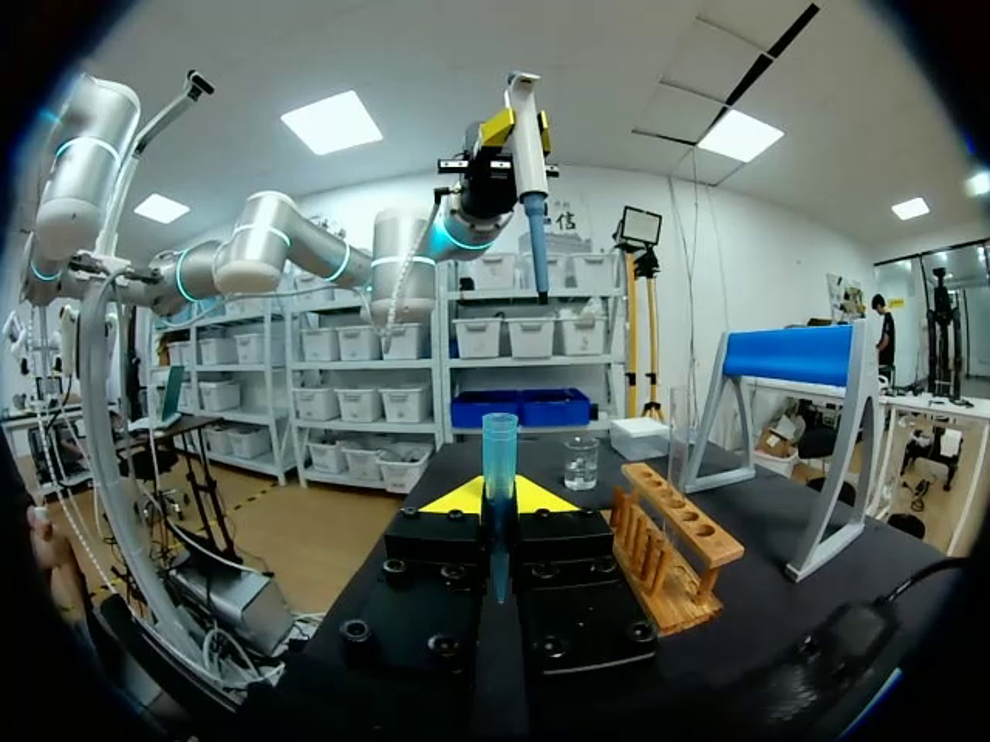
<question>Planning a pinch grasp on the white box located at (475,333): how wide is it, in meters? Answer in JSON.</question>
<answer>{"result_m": 0.250}</answer>
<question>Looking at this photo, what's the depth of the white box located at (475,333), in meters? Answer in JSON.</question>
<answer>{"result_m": 1.933}</answer>
